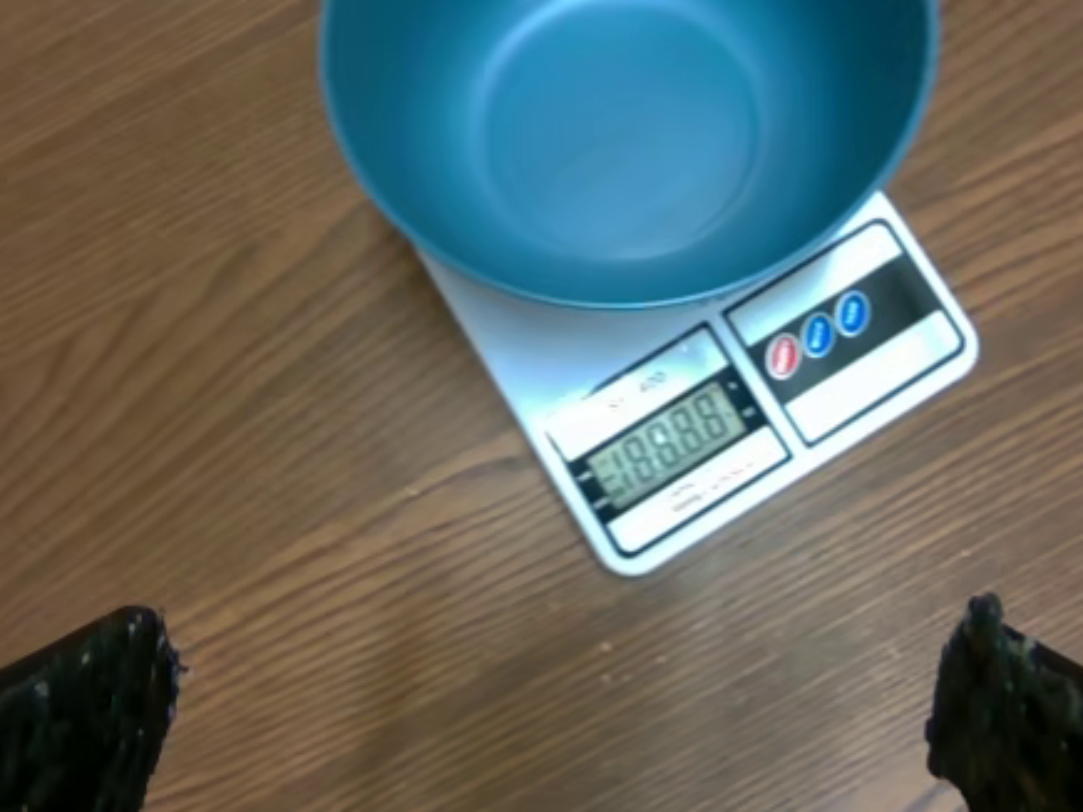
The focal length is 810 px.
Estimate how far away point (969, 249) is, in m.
0.301
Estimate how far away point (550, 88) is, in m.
0.283
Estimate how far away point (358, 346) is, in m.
0.310
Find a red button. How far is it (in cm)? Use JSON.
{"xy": [781, 346], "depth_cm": 27.9}
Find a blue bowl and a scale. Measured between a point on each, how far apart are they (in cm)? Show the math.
Blue bowl: at (627, 90), depth ≈ 28.2 cm
Scale: at (689, 403), depth ≈ 27.7 cm
Offset in the image plane ≈ 11.1 cm
Depth offset = 28.2 − 27.7 = 0.5 cm
Distance = √(offset in the image plane² + depth offset²) = √(11.1² + 0.5²) = 11.1 cm
